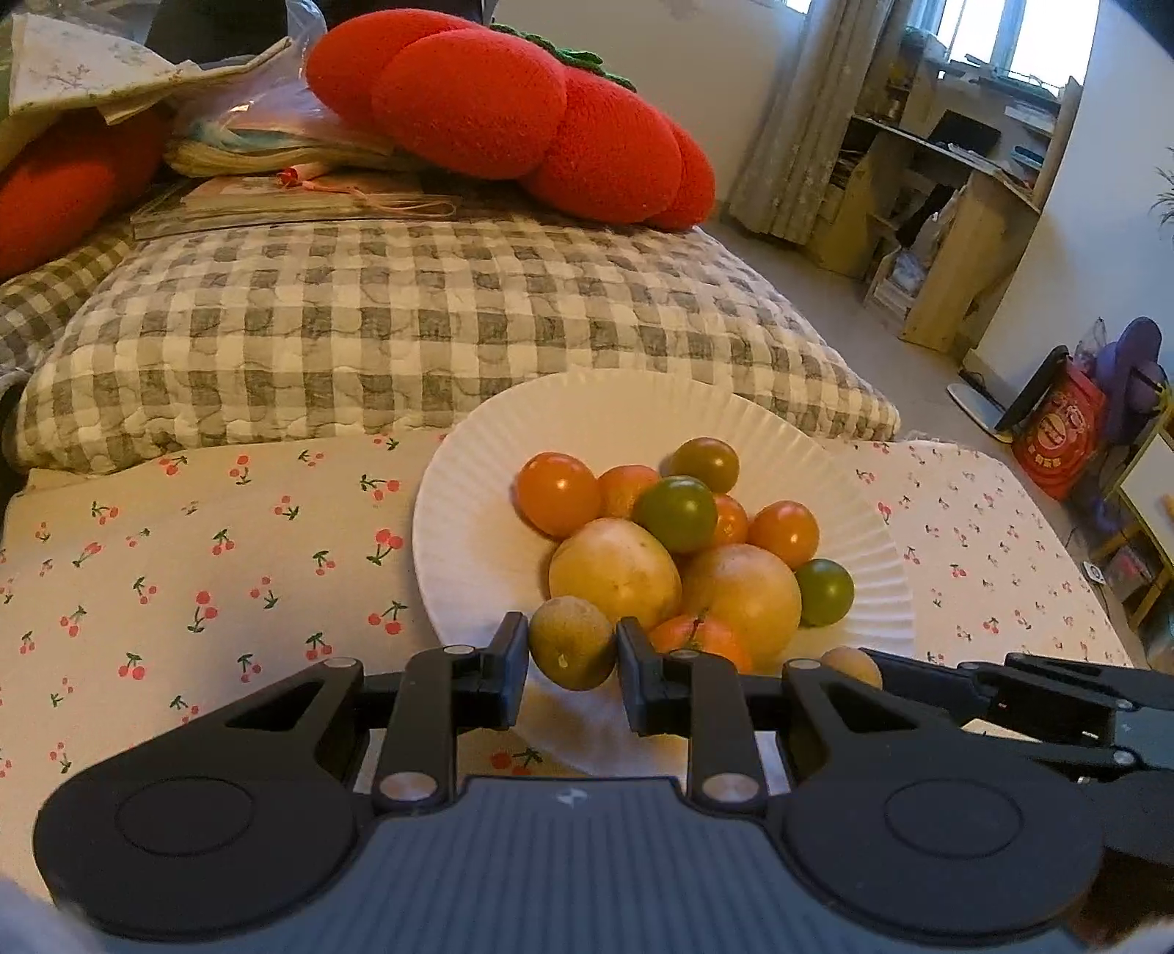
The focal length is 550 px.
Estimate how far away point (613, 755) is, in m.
0.15
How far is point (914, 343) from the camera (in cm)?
160.8
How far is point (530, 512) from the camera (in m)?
0.21
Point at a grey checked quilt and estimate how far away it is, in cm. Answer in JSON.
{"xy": [315, 329], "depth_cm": 23.8}
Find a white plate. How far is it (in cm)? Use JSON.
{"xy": [478, 561], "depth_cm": 19.3}
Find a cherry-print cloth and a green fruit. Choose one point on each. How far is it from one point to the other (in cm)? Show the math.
Cherry-print cloth: pixel (161, 591), depth ≈ 18.3 cm
Green fruit: pixel (679, 511), depth ≈ 20.1 cm
Offset in the image plane ≈ 21.7 cm
Depth offset = 20.1 - 18.3 = 1.8 cm
Distance = √(offset in the image plane² + depth offset²) = √(21.7² + 1.8²) = 21.8 cm
